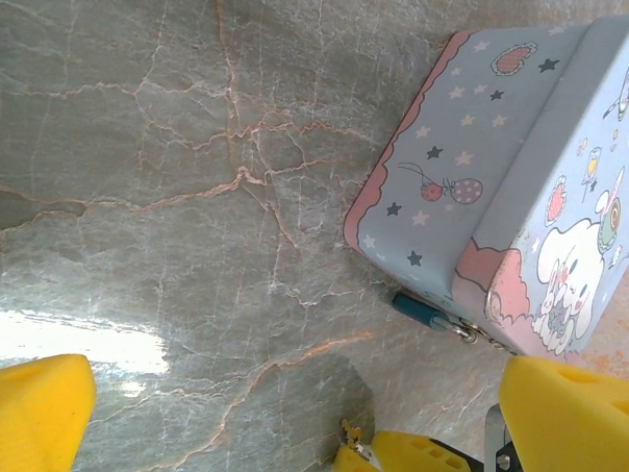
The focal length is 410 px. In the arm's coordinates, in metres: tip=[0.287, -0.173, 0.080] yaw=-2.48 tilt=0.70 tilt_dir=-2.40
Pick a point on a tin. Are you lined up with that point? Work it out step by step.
Tin: pixel (504, 170)
Spot straight below the gripper: (169, 264)
Gap right in the picture ≈ 0.109 m
Gap up in the picture ≈ 0.025 m
Picture right, in the arm's axes = (cos(yaw), sin(yaw)) = (cos(-2.48), sin(-2.48)) = (-0.789, -0.614)
Picture up, in the arm's axes = (-sin(yaw), cos(yaw)) = (0.614, -0.789)
Move = gap right × picture right + gap up × picture up = 0.109 × (-0.789, -0.614) + 0.025 × (0.614, -0.789) = (-0.071, -0.087) m
Goal = tip + move = (0.287, -0.173) + (-0.071, -0.087) = (0.216, -0.260) m
Length of the move = √((-0.071)² + (-0.087)²) = 0.112 m
Lined up (within 0.02 m)? 0.112 ≥ 0.02, so no
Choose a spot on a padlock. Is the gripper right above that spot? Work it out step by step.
Padlock: pixel (421, 309)
Spot straight below the gripper: (169, 264)
Gap right in the picture ≈ 0.128 m
Gap up in the picture ≈ -0.065 m
Picture right, in the arm's axes = (cos(yaw), sin(yaw)) = (cos(-2.48), sin(-2.48)) = (-0.789, -0.614)
Picture up, in the arm's axes = (-sin(yaw), cos(yaw)) = (0.614, -0.789)
Move = gap right × picture right + gap up × picture up = 0.128 × (-0.789, -0.614) + (-0.065) × (0.614, -0.789) = (-0.141, -0.027) m
Goal = tip + move = (0.287, -0.173) + (-0.141, -0.027) = (0.146, -0.200) m
Length of the move = √((-0.141)² + (-0.027)²) = 0.144 m
Lined up (within 0.02 m)? 0.144 ≥ 0.02, so no
